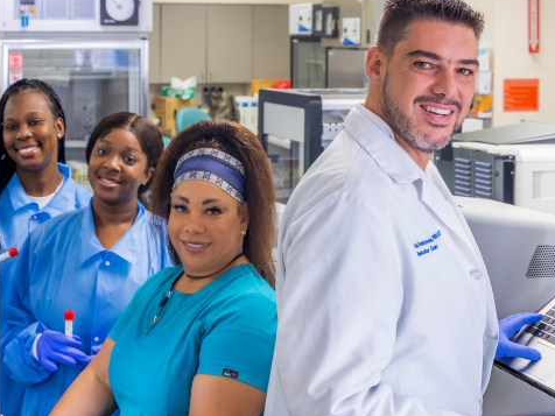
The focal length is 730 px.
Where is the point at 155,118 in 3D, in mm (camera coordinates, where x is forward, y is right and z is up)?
(9066, -1506, 1110)

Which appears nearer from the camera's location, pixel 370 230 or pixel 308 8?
pixel 370 230

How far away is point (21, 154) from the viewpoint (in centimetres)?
230

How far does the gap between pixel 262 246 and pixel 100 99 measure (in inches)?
112

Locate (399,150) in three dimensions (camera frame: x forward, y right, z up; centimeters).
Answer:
(113, 19, 9)

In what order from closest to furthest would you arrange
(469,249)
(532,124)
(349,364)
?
(349,364) < (469,249) < (532,124)

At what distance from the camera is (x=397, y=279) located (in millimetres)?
1016

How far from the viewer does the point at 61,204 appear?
2.40 m

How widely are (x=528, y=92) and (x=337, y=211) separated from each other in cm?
358

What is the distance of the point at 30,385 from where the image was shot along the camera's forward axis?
6.28ft

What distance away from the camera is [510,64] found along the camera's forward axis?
4.16 metres

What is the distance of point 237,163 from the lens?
1406 millimetres

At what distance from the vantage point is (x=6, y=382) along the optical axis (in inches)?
80.5

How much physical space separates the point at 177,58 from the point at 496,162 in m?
7.22

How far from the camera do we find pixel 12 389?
202 cm

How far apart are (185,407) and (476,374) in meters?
0.50

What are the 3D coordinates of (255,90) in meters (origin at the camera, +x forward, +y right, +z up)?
(8.56, -0.25, 1.37)

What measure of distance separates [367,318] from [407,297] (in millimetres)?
105

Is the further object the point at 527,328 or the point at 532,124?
the point at 532,124

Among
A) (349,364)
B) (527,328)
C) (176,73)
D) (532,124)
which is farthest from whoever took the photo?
(176,73)

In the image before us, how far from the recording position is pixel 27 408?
192cm

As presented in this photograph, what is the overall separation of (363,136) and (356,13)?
12.7 feet

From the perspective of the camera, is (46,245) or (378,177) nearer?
(378,177)
